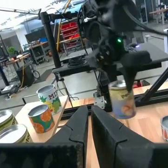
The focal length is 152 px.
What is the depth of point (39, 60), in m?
5.607
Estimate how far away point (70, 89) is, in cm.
339.6
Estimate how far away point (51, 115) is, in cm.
43.6
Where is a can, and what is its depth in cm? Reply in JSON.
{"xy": [123, 99], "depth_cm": 42.3}
